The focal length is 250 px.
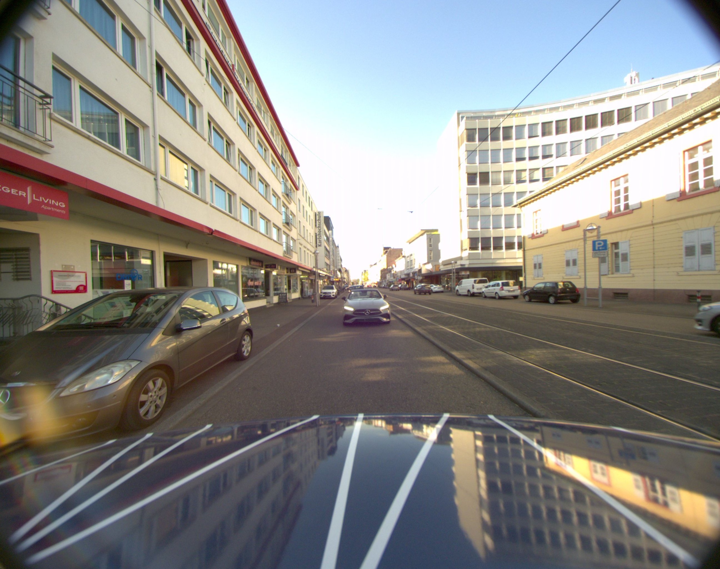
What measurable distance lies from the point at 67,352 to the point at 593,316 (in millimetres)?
16022

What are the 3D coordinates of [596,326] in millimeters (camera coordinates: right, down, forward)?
(7734, 1293, 8319)

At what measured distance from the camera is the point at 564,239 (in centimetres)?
1994

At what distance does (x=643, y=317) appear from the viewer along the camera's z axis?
10.5 metres

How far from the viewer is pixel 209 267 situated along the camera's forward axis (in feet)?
37.0

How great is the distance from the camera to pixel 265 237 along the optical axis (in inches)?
729

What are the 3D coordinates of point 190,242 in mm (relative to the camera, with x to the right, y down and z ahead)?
(-6224, -1642, 9205)

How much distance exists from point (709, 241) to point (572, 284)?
7765 millimetres

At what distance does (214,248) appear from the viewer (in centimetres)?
1078

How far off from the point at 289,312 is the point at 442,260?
3754 cm

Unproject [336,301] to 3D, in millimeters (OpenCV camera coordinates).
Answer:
(-2602, 1470, 26429)

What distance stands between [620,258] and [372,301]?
16623 mm

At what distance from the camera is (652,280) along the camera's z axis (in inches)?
554

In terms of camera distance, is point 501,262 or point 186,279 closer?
point 186,279

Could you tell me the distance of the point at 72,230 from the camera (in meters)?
5.79

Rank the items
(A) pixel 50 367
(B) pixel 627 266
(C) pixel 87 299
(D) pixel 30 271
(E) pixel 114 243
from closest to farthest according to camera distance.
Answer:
(A) pixel 50 367 → (D) pixel 30 271 → (C) pixel 87 299 → (E) pixel 114 243 → (B) pixel 627 266

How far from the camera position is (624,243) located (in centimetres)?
1544

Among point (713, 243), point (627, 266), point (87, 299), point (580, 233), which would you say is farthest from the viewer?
point (580, 233)

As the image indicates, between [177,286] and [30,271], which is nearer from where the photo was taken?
[30,271]

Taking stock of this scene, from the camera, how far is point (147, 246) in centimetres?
795

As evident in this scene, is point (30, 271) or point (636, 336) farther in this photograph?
point (636, 336)

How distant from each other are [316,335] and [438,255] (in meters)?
53.1

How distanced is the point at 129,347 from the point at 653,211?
73.3 feet
